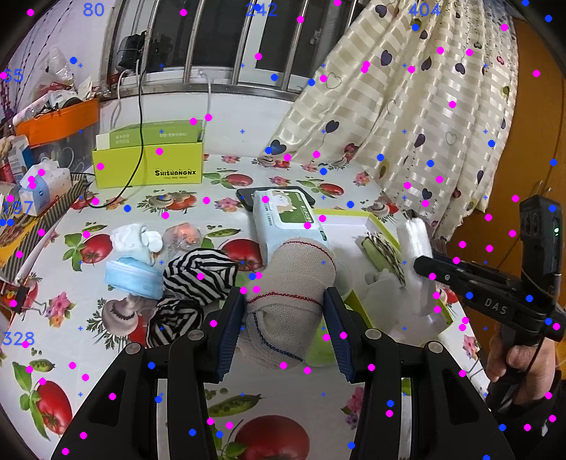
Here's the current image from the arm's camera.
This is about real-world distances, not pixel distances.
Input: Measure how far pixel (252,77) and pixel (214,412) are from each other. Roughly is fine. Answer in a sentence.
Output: The direct distance between pixel (252,77) and pixel (214,412) works out to 0.74 m.
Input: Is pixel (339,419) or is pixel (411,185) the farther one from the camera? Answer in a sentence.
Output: Between pixel (339,419) and pixel (411,185), the object deeper in the scene is pixel (411,185).
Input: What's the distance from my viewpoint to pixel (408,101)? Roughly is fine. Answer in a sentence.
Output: Measured from the camera, pixel (408,101) is 0.52 m away.
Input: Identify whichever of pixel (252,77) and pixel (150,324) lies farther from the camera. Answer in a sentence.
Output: Ranking pixel (252,77) and pixel (150,324) by depth, the farther comes out as pixel (252,77).
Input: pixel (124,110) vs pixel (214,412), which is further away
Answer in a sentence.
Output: Looking at pixel (124,110) and pixel (214,412), the one further back is pixel (124,110).
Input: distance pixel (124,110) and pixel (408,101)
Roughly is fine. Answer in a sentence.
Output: The straight-line distance between pixel (124,110) and pixel (408,101) is 0.88 m.
